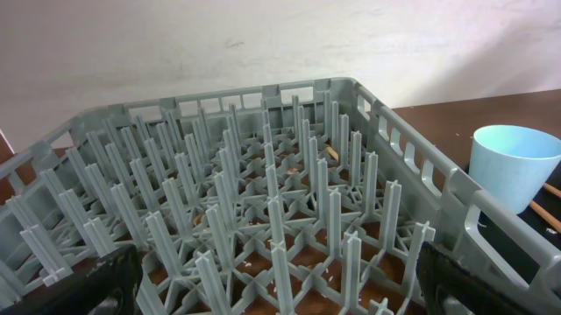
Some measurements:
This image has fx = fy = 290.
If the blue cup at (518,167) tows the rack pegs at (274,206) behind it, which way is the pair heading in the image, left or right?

right

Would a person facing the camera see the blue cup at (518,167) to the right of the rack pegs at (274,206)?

no

